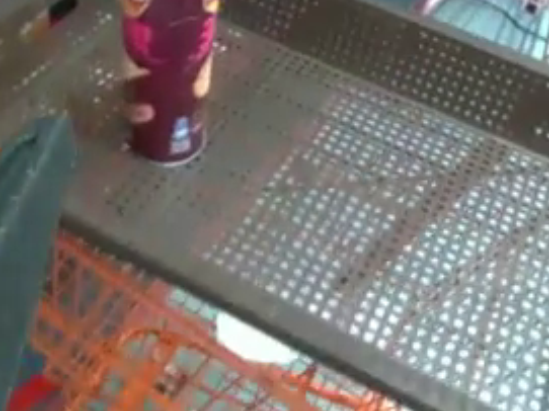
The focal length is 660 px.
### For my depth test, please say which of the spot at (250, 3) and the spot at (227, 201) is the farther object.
The spot at (250, 3)

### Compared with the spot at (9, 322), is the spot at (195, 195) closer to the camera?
No

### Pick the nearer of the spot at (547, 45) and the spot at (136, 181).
The spot at (136, 181)

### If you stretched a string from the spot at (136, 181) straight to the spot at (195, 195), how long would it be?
0.047 m

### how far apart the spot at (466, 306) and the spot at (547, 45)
1.593 m

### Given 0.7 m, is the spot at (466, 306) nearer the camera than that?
Yes

